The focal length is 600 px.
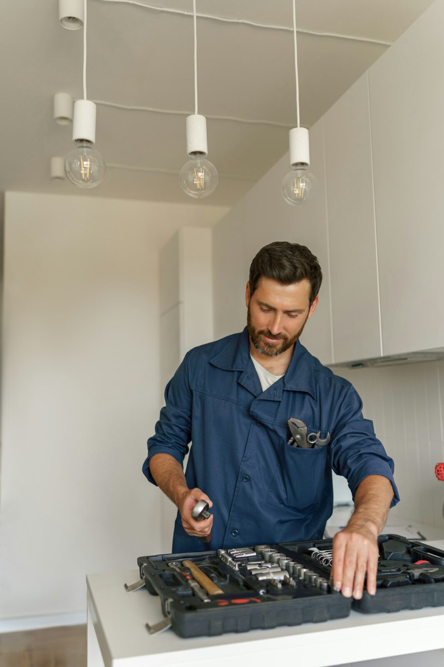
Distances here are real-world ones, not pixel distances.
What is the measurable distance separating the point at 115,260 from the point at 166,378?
89cm

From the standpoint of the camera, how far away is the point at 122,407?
13.0ft

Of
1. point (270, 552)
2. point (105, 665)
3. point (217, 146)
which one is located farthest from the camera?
point (217, 146)

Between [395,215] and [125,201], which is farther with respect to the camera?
[125,201]

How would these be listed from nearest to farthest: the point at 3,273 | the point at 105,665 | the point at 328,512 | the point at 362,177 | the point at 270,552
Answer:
1. the point at 105,665
2. the point at 270,552
3. the point at 328,512
4. the point at 362,177
5. the point at 3,273

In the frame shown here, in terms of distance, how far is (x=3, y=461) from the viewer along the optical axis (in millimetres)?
3695

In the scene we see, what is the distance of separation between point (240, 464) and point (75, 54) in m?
1.78

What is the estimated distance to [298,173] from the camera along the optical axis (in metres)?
1.53

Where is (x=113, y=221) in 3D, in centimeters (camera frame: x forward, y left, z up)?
(411, 74, 77)

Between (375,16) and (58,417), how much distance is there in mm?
2842

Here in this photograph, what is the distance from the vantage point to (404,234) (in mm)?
1780

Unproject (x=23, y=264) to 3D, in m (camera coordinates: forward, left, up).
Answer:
(3.90, 1.29, 0.45)

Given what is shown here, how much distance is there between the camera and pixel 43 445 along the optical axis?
3.78m

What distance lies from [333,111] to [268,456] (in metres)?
1.33

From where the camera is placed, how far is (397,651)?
98 centimetres

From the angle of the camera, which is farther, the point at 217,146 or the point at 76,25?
the point at 217,146

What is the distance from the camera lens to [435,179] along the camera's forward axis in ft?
5.37

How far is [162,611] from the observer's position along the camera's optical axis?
3.31 feet

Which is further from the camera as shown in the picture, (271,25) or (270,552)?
(271,25)

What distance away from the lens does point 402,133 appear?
1785 mm

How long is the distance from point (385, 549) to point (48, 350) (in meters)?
2.99

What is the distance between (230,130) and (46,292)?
5.38 feet

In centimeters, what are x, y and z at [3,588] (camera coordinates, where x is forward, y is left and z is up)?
(363, 132, -154)
